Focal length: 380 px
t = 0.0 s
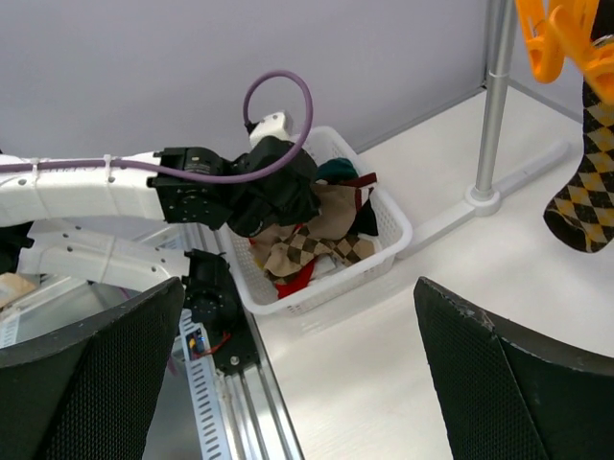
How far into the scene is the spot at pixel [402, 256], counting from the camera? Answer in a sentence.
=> The camera is 62.1cm from the spot at pixel [402, 256].
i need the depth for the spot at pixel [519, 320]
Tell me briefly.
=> Close to 51.4cm.
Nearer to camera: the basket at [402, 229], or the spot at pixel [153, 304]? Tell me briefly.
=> Looks like the spot at pixel [153, 304].
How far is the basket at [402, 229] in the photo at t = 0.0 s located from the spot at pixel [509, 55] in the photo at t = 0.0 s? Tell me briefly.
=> Estimated: 24.8cm.
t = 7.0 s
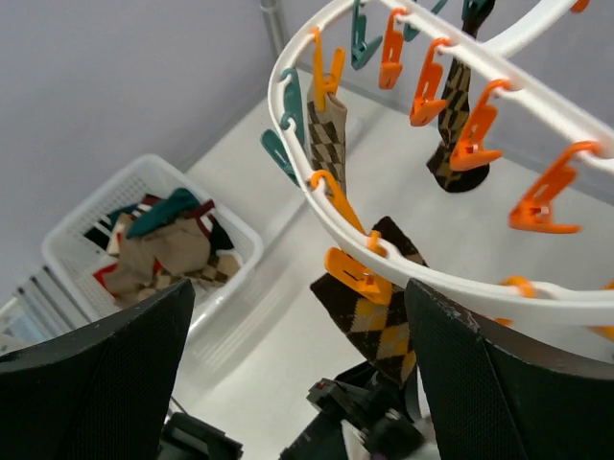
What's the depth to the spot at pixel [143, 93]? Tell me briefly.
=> Looks like 73.1cm.
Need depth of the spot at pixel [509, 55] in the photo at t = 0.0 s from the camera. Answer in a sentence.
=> I'd say 43.3cm.
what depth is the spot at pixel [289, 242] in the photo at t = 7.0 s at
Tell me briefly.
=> Approximately 70.1cm.
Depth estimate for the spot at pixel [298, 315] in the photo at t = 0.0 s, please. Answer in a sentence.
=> The depth is 61.0cm.
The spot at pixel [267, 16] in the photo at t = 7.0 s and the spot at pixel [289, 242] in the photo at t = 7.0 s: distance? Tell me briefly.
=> Estimated: 54.4cm.
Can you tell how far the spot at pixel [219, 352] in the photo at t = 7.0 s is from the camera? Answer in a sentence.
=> It's 62.2cm away.
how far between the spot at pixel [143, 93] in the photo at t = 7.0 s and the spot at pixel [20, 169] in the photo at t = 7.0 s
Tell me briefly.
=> 25.5cm
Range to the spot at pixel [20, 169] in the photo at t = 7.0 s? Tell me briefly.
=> 63.3cm, roughly.
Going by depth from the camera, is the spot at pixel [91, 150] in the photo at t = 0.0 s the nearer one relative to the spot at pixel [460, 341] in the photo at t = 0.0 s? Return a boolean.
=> false
